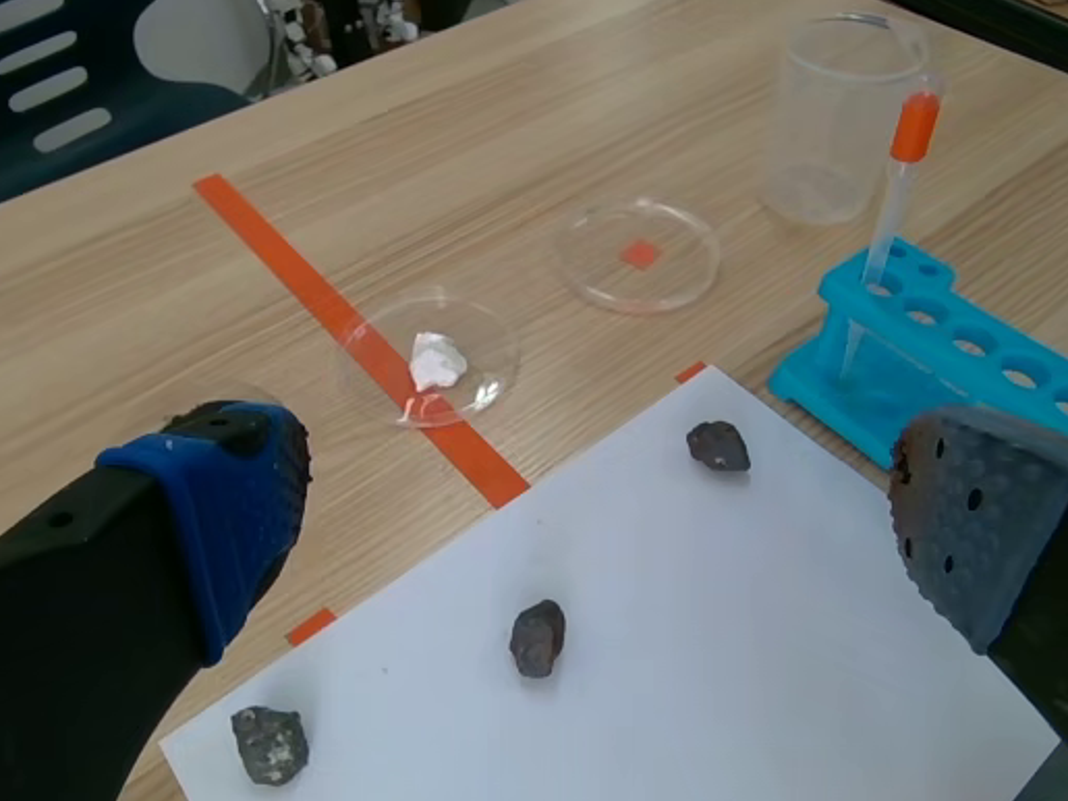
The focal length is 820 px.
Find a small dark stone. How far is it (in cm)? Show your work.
Location: (268, 737)
Edges: (260, 706), (284, 783)
Apparent size = √((284 − 260)² + (783 − 706)²) = 81 px
Actual size ≈ 2.8 cm
Depth = focal length × actual size ÷ apparent size = 820 × 2.8 ÷ 81 = 28.3 cm
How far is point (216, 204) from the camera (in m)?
0.51
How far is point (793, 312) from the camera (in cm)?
43.5
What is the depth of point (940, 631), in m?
0.32
